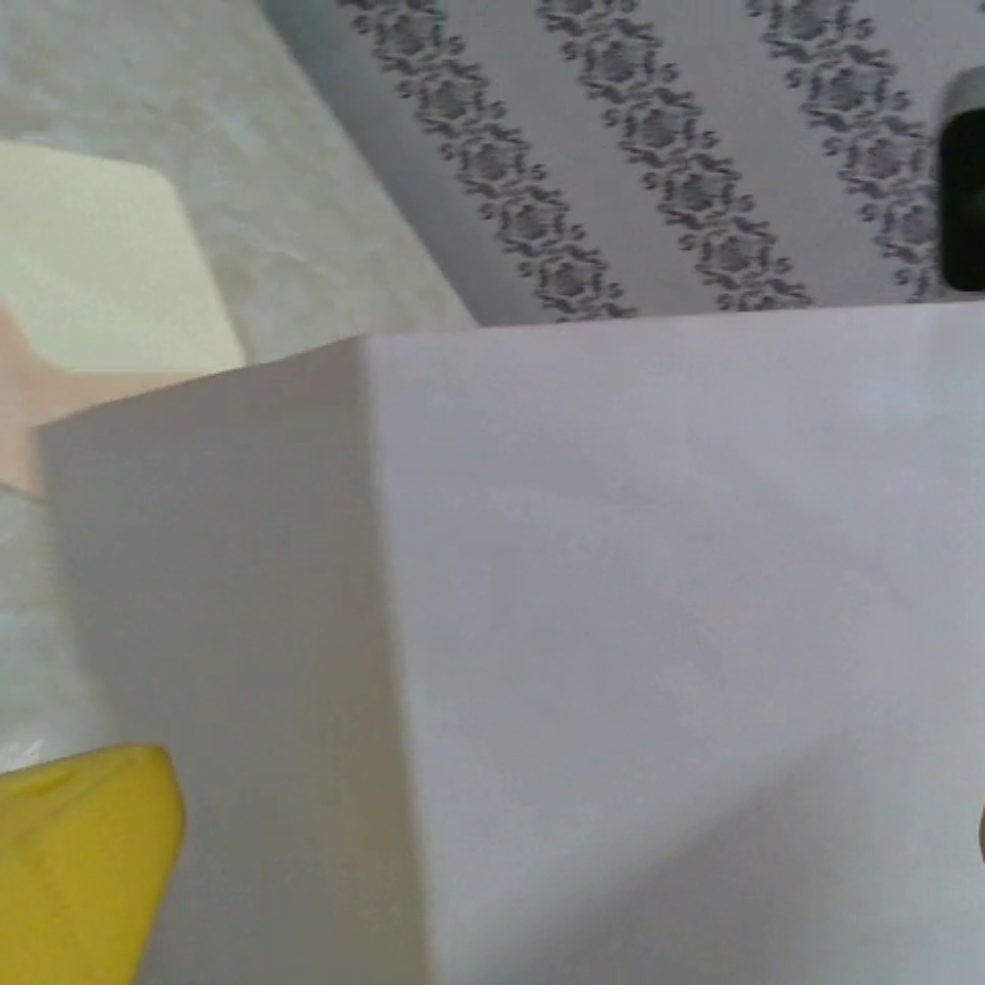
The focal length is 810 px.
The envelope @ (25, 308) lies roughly 33.7 centimeters from the fingertips.
